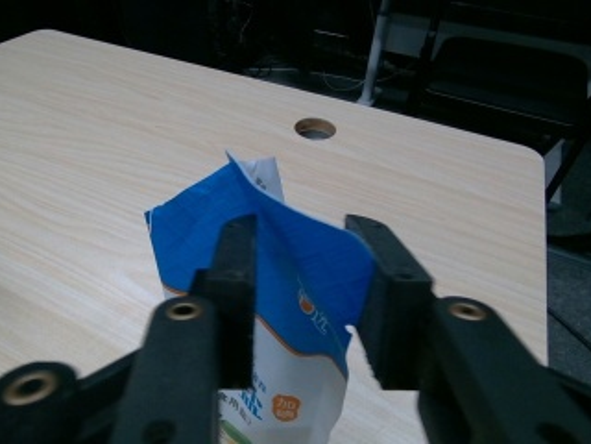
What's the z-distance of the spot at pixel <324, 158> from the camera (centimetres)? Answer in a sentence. The depth is 44.3 centimetres.
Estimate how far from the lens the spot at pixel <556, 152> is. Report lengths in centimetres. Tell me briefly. Estimated at 138.4 centimetres.
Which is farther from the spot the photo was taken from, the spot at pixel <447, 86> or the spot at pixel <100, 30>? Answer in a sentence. That would be the spot at pixel <100, 30>.
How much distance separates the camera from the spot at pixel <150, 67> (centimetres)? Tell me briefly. 57.6 centimetres from the camera.
